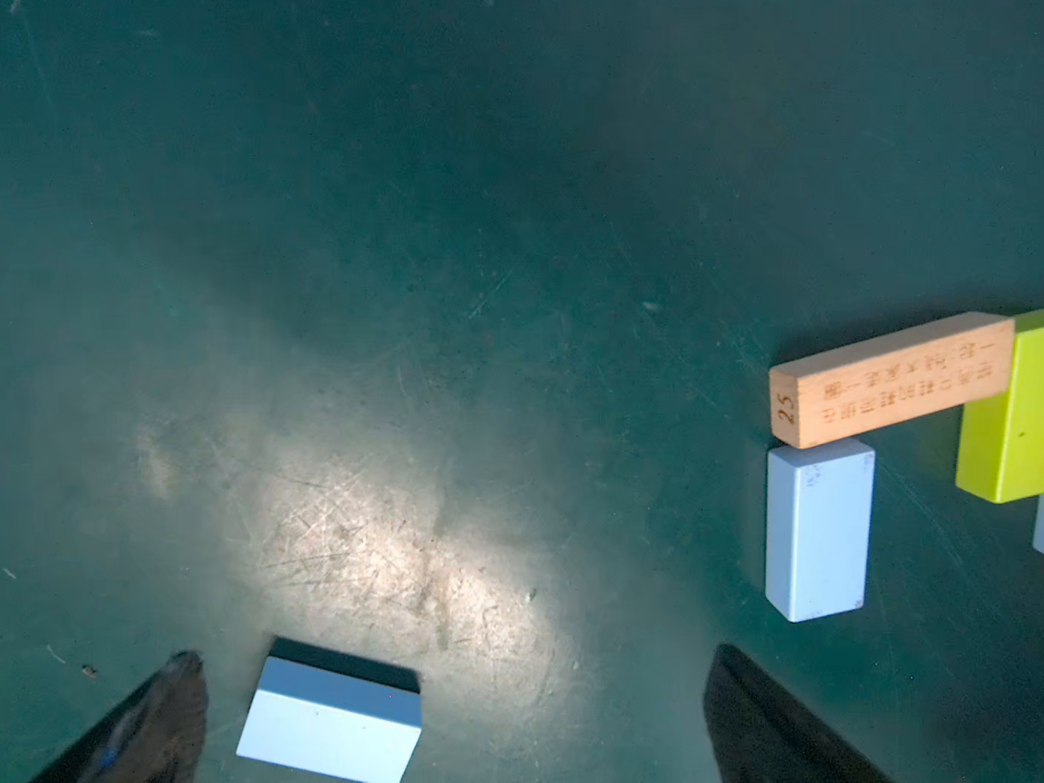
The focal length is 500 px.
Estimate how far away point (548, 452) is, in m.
0.17
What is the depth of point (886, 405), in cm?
16.6
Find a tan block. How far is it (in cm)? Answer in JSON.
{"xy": [875, 383], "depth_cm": 16.3}
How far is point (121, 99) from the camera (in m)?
0.14
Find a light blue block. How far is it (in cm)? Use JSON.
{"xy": [820, 479], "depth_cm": 17.0}
